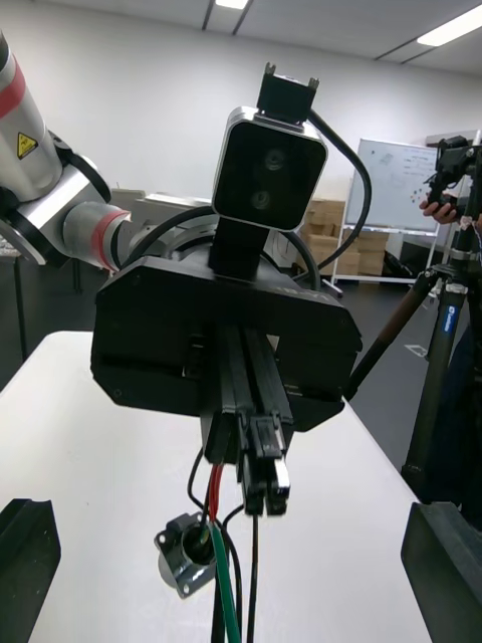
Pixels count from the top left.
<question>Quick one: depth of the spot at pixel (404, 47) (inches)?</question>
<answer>170.9</answer>
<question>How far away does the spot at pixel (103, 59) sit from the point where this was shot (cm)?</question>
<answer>407.2</answer>
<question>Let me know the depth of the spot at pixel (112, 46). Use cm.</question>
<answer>405.5</answer>
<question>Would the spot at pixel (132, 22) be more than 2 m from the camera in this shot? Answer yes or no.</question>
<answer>yes</answer>
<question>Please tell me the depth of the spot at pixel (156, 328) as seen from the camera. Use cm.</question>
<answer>16.1</answer>
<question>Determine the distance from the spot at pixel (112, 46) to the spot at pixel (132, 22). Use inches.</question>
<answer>12.2</answer>
